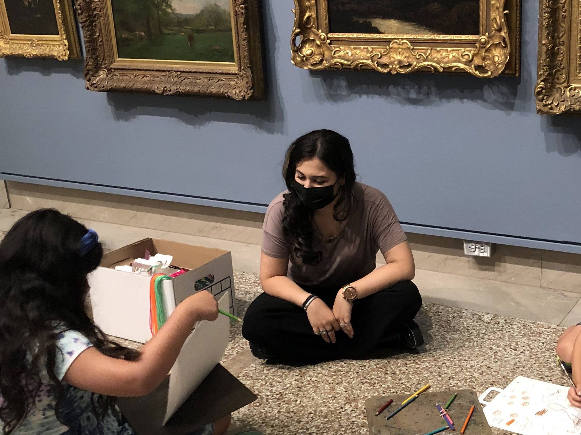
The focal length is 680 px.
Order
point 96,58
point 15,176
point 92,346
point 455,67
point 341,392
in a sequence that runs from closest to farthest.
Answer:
1. point 92,346
2. point 341,392
3. point 455,67
4. point 96,58
5. point 15,176

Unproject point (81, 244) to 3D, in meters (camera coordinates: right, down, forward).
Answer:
(-0.46, 0.06, 1.50)

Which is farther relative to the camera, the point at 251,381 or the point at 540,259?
the point at 540,259

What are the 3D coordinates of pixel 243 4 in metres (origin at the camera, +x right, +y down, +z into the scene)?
(-0.21, -0.97, 3.10)

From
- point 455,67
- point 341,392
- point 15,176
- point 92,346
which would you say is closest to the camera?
point 92,346

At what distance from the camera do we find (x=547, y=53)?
2.56 metres

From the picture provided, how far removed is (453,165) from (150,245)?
1.40m

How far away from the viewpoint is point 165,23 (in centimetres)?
341

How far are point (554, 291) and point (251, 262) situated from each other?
1.46 meters

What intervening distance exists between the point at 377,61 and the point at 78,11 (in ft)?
5.53

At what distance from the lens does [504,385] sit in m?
2.24

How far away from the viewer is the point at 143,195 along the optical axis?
390 cm

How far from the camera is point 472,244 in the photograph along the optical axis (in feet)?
10.1

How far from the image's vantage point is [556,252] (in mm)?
2922

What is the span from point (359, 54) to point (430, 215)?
0.80 m

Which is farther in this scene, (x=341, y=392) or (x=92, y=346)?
(x=341, y=392)

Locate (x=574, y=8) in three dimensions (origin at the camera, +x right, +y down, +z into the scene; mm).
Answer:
(1035, -761, 2475)

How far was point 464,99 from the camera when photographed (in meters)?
2.86

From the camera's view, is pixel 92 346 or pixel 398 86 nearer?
pixel 92 346

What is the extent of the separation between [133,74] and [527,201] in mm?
2071

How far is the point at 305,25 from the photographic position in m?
3.01

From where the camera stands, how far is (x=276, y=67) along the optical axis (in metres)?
3.25

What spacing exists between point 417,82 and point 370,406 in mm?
1490
